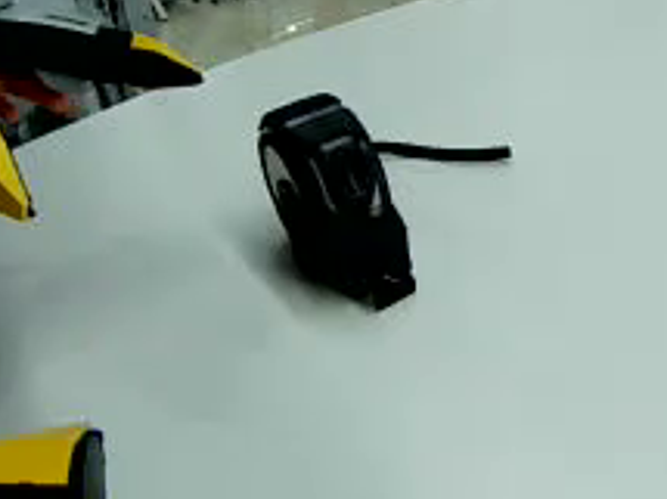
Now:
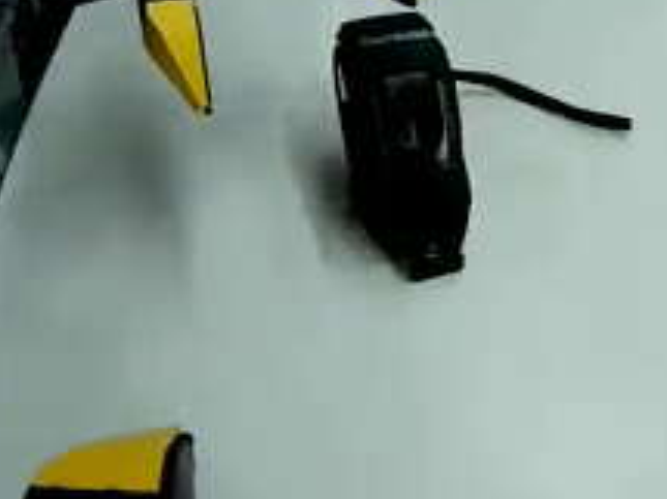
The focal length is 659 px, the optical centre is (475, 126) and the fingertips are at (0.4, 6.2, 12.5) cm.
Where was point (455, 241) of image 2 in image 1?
[405, 268]
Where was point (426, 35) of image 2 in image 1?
[337, 108]
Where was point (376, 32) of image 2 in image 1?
[297, 114]
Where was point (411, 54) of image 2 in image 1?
[332, 124]
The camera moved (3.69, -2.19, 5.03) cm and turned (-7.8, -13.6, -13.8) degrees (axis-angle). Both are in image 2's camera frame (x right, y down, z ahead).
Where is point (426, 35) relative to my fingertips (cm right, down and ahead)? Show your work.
Match in image 1: (337, 108)
Lens distortion: small
Without the rotation = (337, 108) rotated by (7.8, 13.6, 13.8) degrees = (512, 5)
Shift in x = 512 − 426 = 86 px
Pixels from centre = 512 − 475 = 37 px
Depth = (focal length × move right − pixels from centre × move ahead) / shift = (659 × 3.69 − 37 × 5.03) / 86 = (2431.71 − 186.11) / 86 = 2245.6 / 86 = 26.1 cm
Right of the camera = (x − centre x) × depth / focal length = (426 − 475) × 26.1 / 659 = -1.9 cm
Down from the camera = (y − centre y) × depth / focal length = (35 − 126) × 26.1 / 659 = -3.6 cm
From the fingertips = (right, down, depth) − fingertips = (-1.9, -3.6, 26.1) − (0.4, 6.2, 12.5) = (-2.3, -9.8, 13.6) cm
Is that point where the fingertips would close? no
